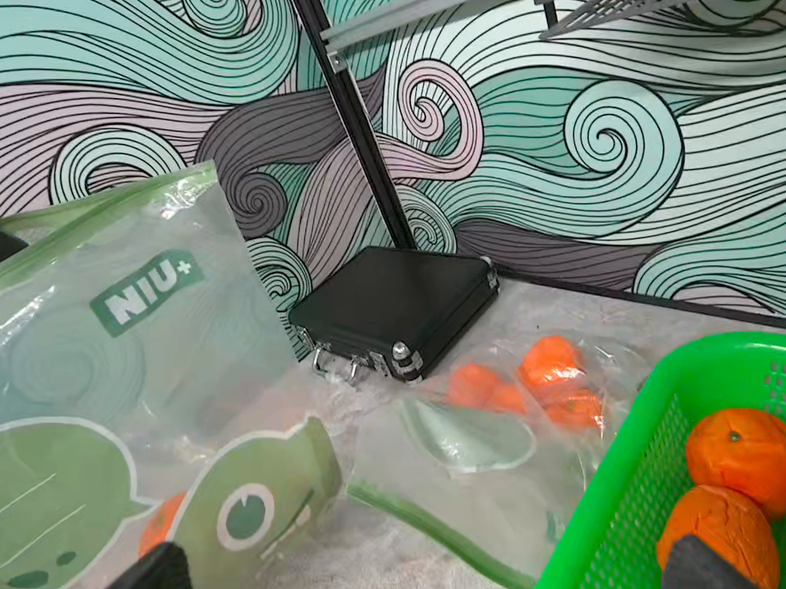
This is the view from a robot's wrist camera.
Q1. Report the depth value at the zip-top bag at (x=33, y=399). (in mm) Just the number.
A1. 257

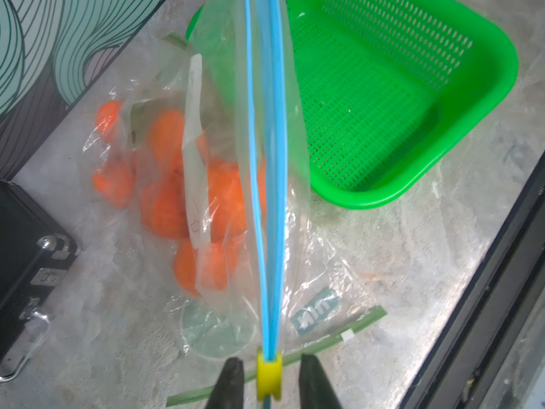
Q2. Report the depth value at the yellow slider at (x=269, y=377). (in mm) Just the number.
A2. 87

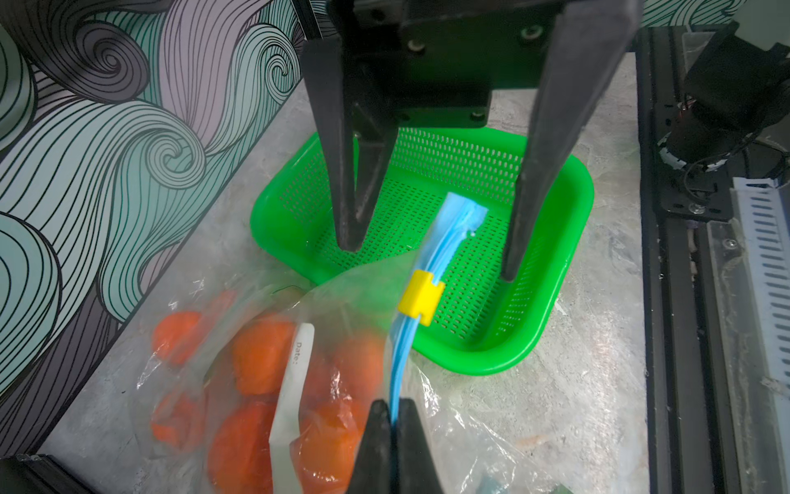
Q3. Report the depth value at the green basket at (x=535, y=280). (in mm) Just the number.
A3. 270

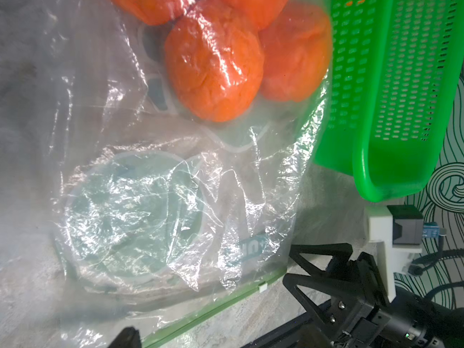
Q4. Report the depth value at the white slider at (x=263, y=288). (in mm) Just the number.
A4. 311

